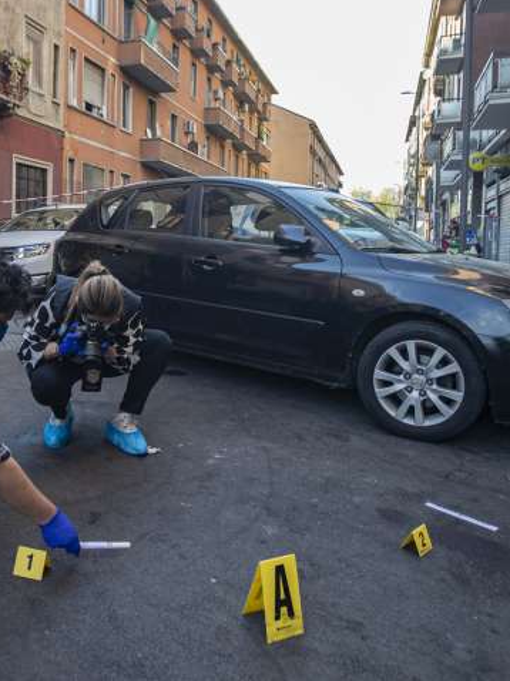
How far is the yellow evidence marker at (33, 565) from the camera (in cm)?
213.7
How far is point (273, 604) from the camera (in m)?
1.90
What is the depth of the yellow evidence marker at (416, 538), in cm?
241.0
